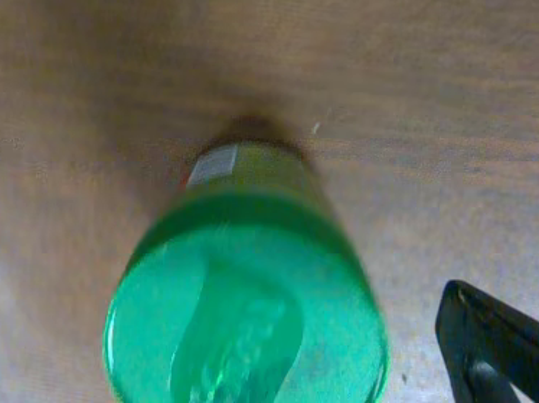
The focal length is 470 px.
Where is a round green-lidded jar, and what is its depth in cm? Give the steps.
Position in the image: (245, 324)
Opposite edges: (126, 272), (362, 272)
Size in pixels = 362 − 126 = 236 px
True size ≈ 5.1 cm
Distance from the camera = focal length × true size ÷ size in pixels = 470 × 5.1 ÷ 236 = 10.2 cm
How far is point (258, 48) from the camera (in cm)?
17.4
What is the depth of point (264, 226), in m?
0.100
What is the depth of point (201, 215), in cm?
10.9
